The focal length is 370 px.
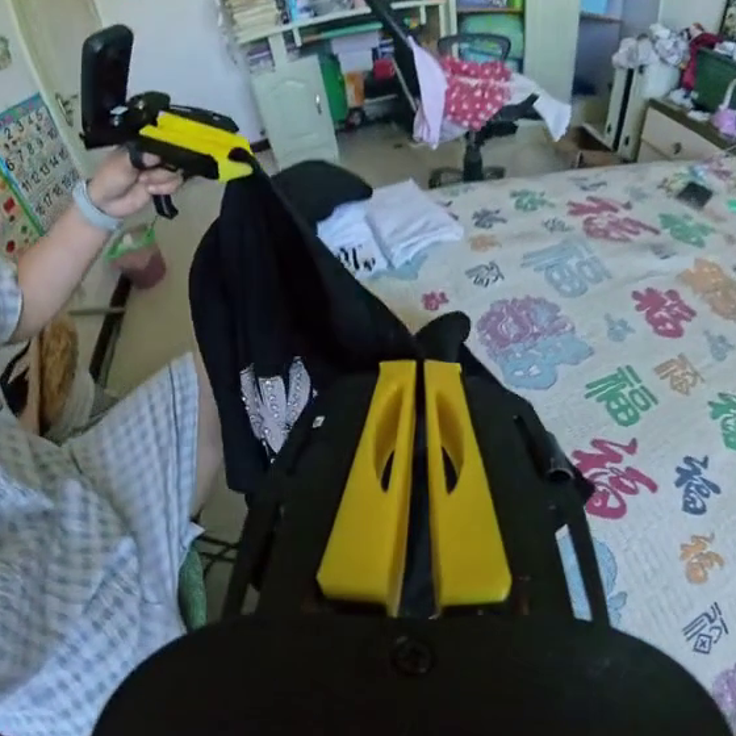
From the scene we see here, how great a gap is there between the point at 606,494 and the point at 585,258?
1.609 feet

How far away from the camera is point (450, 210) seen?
823mm

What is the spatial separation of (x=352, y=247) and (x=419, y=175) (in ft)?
4.90

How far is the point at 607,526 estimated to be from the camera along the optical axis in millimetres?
380

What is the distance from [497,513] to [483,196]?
0.94 metres

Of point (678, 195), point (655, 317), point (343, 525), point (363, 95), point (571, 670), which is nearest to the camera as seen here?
point (571, 670)

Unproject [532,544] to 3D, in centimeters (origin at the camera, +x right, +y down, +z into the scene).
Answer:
(3.1, 3.4, 6.1)

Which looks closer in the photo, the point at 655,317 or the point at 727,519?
the point at 727,519

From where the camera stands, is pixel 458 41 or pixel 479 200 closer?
pixel 479 200

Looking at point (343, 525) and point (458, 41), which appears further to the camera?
point (458, 41)

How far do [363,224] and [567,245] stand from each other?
432 millimetres

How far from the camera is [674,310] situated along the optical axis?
541mm

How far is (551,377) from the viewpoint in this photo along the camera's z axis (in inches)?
20.58

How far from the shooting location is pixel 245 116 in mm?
2174

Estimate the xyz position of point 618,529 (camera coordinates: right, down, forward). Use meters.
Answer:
(0.314, 0.208, 0.374)

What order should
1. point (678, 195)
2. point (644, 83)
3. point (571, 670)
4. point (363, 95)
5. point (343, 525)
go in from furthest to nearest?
1. point (363, 95)
2. point (644, 83)
3. point (678, 195)
4. point (343, 525)
5. point (571, 670)

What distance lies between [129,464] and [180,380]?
5.77 inches

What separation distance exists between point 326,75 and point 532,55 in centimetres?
128.4

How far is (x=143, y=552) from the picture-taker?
0.38 m

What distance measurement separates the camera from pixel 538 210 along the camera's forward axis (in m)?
0.78

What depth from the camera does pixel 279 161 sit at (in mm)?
2138

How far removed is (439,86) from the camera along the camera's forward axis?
39.20 inches

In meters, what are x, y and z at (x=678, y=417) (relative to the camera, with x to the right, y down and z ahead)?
(0.468, 0.075, 0.430)
